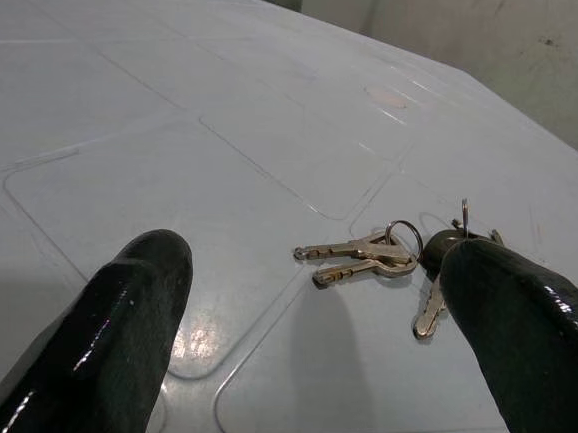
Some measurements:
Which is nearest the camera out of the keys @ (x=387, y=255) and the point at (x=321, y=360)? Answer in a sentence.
The point at (x=321, y=360) is nearer.
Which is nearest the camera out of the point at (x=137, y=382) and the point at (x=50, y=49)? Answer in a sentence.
The point at (x=137, y=382) is nearer.
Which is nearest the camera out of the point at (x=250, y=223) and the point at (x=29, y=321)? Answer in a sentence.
The point at (x=29, y=321) is nearer.
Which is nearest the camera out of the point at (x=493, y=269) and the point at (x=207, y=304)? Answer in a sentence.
The point at (x=493, y=269) is nearer.
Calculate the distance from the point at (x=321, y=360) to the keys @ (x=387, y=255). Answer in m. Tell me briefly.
Approximately 0.066 metres.
